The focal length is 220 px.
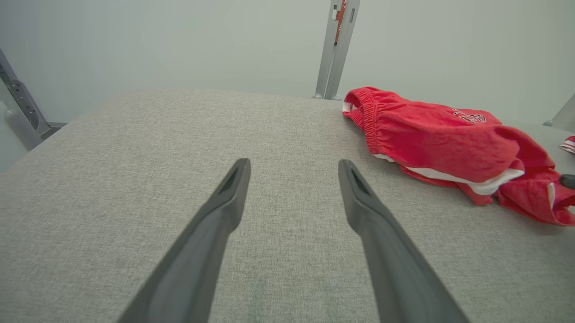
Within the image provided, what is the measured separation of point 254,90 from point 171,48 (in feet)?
0.903

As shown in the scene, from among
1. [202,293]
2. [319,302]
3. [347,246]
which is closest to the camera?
[202,293]

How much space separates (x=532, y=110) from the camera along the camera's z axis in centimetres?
81.3

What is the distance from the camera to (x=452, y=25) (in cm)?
63.0

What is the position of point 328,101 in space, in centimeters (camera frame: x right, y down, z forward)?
(8.1, -10.2, 42.6)

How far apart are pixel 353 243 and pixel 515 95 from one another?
1.022 m

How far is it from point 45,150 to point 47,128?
75.6 centimetres

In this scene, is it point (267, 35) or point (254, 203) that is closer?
point (254, 203)

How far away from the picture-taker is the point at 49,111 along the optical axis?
75.0cm

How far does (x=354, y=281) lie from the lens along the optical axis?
0.169 metres

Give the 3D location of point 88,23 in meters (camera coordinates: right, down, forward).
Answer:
(-0.565, -0.372, 0.598)

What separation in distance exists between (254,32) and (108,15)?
41.1 cm

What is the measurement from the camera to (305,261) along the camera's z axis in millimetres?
177

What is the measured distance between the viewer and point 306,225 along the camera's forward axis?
0.199 metres

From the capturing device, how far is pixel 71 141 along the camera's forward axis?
10.74 inches

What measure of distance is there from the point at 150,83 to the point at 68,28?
25.3 cm

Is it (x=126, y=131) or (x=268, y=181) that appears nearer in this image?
(x=268, y=181)

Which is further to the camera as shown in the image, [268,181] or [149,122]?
[149,122]

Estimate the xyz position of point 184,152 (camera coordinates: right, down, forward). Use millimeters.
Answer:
(-121, -1, 261)

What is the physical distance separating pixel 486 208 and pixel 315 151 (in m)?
0.199

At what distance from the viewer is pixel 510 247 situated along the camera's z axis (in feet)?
0.655

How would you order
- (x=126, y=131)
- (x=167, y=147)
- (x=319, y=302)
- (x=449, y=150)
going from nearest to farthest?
(x=319, y=302) < (x=449, y=150) < (x=167, y=147) < (x=126, y=131)

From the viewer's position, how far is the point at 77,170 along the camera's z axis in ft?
0.761
